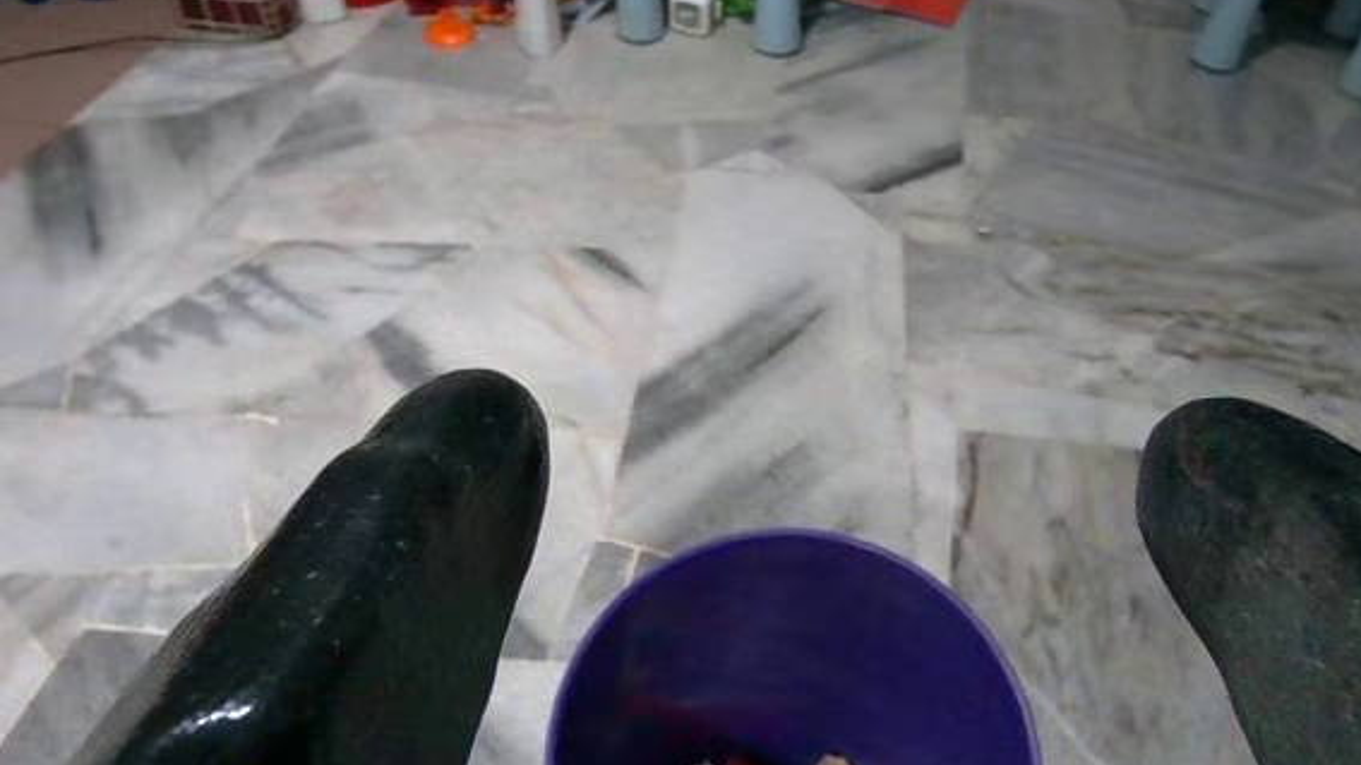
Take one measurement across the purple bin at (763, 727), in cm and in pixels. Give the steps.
Actual size ≈ 27.7 cm
Endpoints: (553, 727), (1033, 727)
Apparent size = 1033 − 553 = 480 px
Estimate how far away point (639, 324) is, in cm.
120.6
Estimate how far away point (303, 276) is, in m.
1.227
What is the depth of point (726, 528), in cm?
100.6
